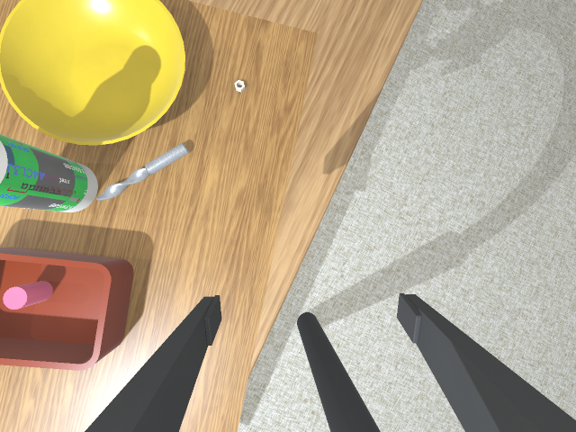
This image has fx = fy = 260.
[request] Camera-to-tray seen at x=67, y=310 range, in centimetres? A rough figure will do. Number only.
[reply] 25
[request] Give me the range from the camera to point x=28, y=426. Report lengths in centimetres. A rough figure will do. Number only.
[reply] 25
[request] In terms of depth, which comes first from the camera: the cap seen at x=27, y=294 or the bowl seen at x=91, y=67?
[reply] cap
[request] Which one is farther, camera-wise: point x=43, y=391 or point x=429, y=13?
[reply] point x=429, y=13
[request] Point x=524, y=313 — depth, in centimetres? A rough figure will do. Number only.
[reply] 121
[request] distance camera the nut seen at x=239, y=83
Report lengths in centimetres. A rough figure will do. Number only.
[reply] 28
[request] So is point x=162, y=44 further from the camera than 54 centimetres, would you say?
[reply] no
